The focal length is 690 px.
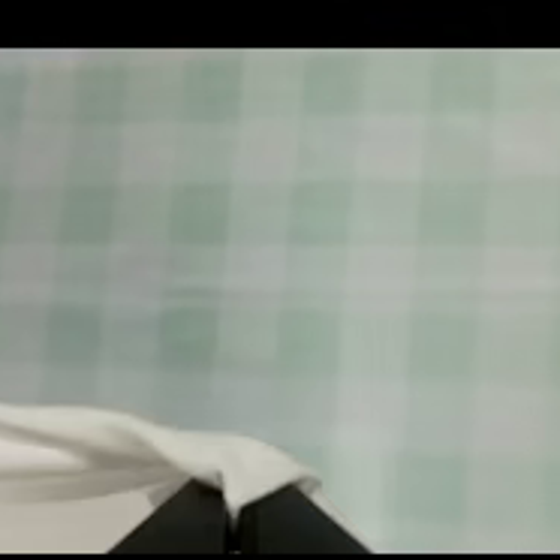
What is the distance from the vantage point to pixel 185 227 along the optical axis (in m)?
0.45

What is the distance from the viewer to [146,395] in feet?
1.43

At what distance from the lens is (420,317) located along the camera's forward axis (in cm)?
42.0

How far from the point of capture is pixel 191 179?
45.9cm

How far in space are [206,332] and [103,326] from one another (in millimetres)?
70

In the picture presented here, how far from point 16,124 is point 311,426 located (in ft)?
0.96

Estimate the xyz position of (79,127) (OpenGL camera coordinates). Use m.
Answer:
(-0.138, 0.105, -0.478)

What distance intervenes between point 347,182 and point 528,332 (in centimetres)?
14.0

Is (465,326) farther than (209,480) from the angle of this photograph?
Yes

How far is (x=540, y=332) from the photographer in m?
0.41

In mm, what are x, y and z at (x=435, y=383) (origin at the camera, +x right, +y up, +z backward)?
(91, -61, -410)

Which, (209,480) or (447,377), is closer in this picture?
(209,480)

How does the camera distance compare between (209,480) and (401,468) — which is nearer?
(209,480)

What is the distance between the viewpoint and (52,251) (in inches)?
18.30

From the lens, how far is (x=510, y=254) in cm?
41.8

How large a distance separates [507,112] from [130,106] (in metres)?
0.24

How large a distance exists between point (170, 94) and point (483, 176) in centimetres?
20.9

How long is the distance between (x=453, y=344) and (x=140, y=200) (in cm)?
22.1

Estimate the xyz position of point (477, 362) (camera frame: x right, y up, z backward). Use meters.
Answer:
(0.115, -0.049, -0.409)

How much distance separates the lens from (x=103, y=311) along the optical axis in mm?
452

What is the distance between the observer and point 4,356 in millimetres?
456
